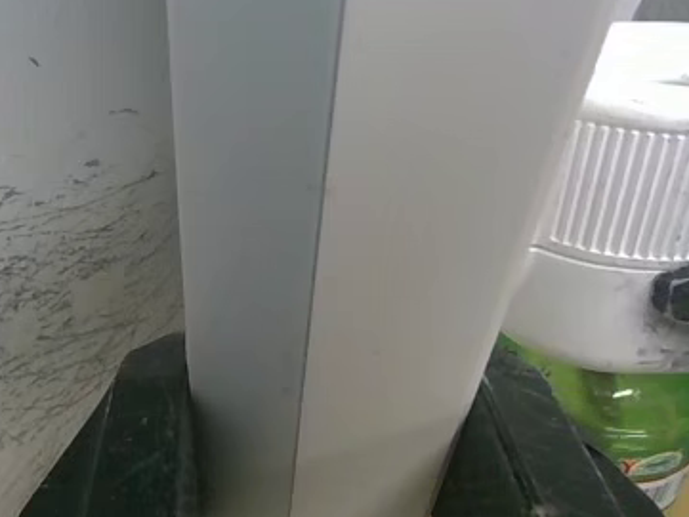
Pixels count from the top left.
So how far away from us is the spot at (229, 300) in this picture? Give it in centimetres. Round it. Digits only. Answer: 6
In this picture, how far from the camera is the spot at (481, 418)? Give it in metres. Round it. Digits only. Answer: 0.07
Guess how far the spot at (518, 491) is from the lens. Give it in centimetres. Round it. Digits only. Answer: 6
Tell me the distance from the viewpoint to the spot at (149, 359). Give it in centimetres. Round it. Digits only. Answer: 8
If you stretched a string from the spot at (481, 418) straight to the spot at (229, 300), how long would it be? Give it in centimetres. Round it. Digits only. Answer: 3
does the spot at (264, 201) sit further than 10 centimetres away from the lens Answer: nope
